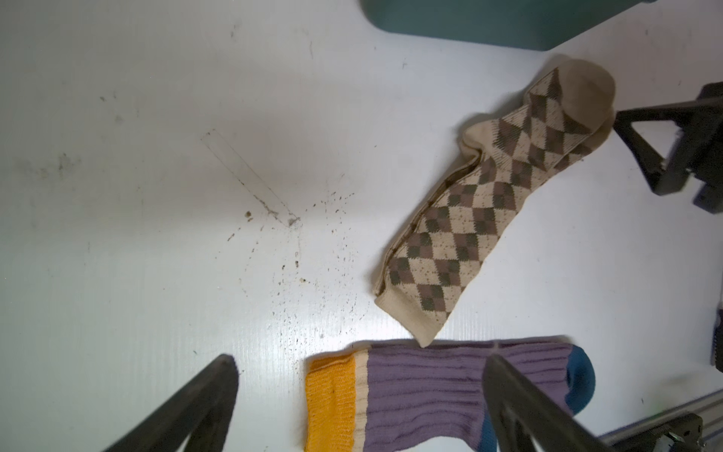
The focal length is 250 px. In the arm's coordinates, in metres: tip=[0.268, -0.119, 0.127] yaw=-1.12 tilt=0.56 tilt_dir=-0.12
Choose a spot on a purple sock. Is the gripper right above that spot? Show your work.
Purple sock: at (430, 395)
Where the gripper would land: (311, 293)
Offset right in the picture ~ 0.109 m
Offset up in the picture ~ -0.096 m
Picture right, in the arm's axes = (cos(yaw), sin(yaw)) = (cos(-1.12), sin(-1.12)) = (0.436, -0.900)
Picture up, in the arm's axes = (-sin(yaw), cos(yaw)) = (0.900, 0.436)
Move = offset right * picture right + offset up * picture up = 0.109 * (0.436, -0.900) + (-0.096) * (0.900, 0.436) = (-0.039, -0.140) m
Goal = tip + move = (0.268, -0.119) + (-0.039, -0.140) = (0.229, -0.259) m
Distance to move = sqrt((-0.039)**2 + (-0.140)**2) = 0.145 m
Lined up (within 0.02 m)? 0.145 >= 0.02, so no
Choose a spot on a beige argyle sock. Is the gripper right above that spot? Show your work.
Beige argyle sock: at (489, 211)
Where the gripper would land: (311, 293)
Offset right in the picture ~ 0.166 m
Offset up in the picture ~ 0.064 m
Picture right, in the arm's axes = (cos(yaw), sin(yaw)) = (cos(-1.12), sin(-1.12)) = (0.436, -0.900)
Picture up, in the arm's axes = (-sin(yaw), cos(yaw)) = (0.900, 0.436)
Move = offset right * picture right + offset up * picture up = 0.166 * (0.436, -0.900) + 0.064 * (0.900, 0.436) = (0.130, -0.121) m
Goal = tip + move = (0.268, -0.119) + (0.130, -0.121) = (0.398, -0.240) m
Distance to move = sqrt(0.130**2 + (-0.121)**2) = 0.178 m
Lined up (within 0.02 m)? 0.178 >= 0.02, so no
